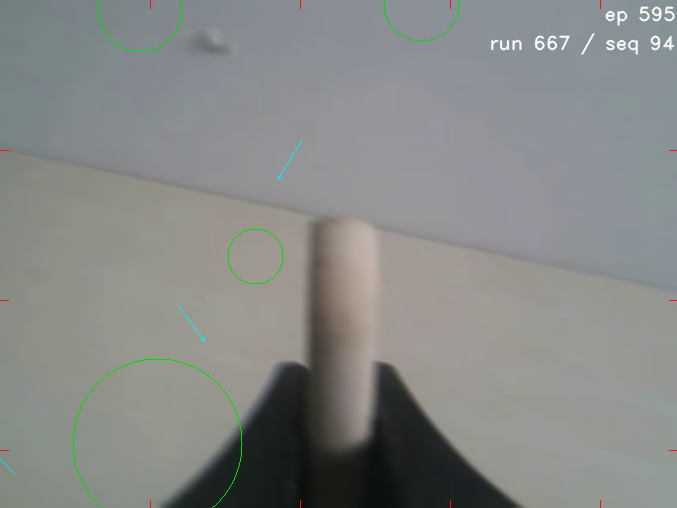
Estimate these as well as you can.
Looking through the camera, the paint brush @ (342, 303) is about 9 centimeters away.
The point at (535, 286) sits 43 centimeters from the camera.
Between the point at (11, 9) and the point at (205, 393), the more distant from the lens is the point at (11, 9).
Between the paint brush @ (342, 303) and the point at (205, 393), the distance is 26 centimeters.
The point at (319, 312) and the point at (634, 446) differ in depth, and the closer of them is the point at (319, 312).
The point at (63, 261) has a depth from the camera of 39 centimeters.
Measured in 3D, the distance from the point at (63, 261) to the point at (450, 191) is 27 centimeters.
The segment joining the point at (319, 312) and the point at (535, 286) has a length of 37 centimeters.
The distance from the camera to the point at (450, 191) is 43 centimeters.
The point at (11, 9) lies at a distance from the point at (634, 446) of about 48 centimeters.
